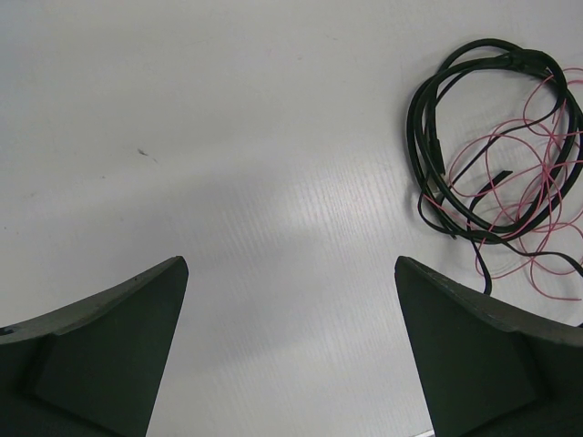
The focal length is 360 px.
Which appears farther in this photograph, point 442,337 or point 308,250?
point 308,250

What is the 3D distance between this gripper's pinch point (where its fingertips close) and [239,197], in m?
0.12

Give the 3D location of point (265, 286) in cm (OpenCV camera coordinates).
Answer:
(-2.1, 4.6, 26.6)

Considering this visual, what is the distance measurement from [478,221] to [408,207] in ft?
0.16

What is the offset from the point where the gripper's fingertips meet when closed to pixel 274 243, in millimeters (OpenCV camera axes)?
(-12, -3, 116)

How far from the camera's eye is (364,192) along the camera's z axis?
0.27m

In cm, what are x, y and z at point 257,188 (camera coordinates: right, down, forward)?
(-2.7, -2.7, 26.4)

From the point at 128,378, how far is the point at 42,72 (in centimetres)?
25.3

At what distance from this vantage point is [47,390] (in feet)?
0.22

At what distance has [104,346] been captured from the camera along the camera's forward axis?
0.284ft

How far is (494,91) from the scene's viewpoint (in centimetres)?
27.4

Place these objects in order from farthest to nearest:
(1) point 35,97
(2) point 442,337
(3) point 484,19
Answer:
1. (3) point 484,19
2. (1) point 35,97
3. (2) point 442,337

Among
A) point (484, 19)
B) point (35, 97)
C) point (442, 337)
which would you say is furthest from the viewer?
point (484, 19)

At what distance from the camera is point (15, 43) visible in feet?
0.82

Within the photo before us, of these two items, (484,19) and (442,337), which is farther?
(484,19)

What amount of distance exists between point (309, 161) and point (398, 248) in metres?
0.10

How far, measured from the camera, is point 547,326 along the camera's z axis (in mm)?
77

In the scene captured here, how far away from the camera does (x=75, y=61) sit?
0.25m

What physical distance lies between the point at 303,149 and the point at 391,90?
8.0cm

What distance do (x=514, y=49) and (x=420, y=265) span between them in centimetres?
23.7

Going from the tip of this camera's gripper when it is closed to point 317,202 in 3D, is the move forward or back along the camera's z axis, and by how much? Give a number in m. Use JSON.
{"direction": "forward", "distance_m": 0.117}

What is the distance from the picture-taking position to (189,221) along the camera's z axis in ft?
0.86

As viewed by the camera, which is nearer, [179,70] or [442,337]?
[442,337]

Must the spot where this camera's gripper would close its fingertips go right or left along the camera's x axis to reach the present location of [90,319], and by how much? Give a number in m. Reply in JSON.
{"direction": "left", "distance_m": 0.046}

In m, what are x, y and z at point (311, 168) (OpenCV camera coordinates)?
(0.014, -0.041, 0.266)

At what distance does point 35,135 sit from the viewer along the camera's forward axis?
0.25 m

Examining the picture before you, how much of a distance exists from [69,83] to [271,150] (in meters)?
0.15
